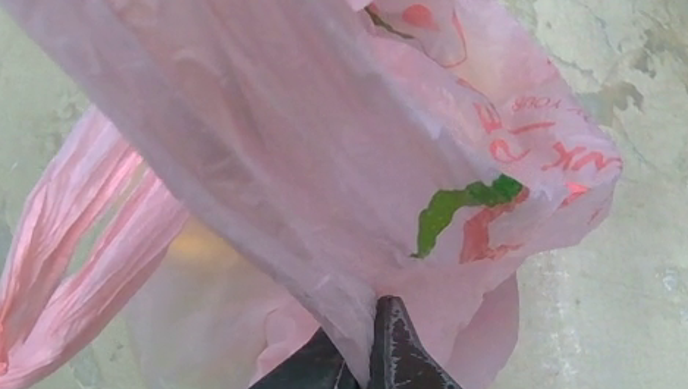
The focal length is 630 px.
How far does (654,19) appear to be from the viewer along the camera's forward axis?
0.41m

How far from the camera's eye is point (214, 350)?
0.33 metres

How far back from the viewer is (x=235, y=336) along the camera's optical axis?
1.082 feet

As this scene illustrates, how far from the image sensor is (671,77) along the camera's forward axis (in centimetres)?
39.7

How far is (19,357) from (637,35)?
0.41 meters

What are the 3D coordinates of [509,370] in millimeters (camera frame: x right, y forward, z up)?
(89, 327, -94)

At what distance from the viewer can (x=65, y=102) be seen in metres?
0.40

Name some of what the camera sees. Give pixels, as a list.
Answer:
- free loop handle (57, 276)

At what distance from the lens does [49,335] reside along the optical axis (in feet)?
0.47

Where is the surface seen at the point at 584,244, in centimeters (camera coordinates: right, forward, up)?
(14.1, 35.5, -2.9)

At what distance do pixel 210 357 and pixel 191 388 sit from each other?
0.057 feet

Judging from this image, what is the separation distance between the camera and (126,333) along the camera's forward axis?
0.34 metres

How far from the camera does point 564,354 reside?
1.081 feet

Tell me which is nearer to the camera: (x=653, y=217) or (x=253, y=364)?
(x=253, y=364)

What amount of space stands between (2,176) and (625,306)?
0.36 meters
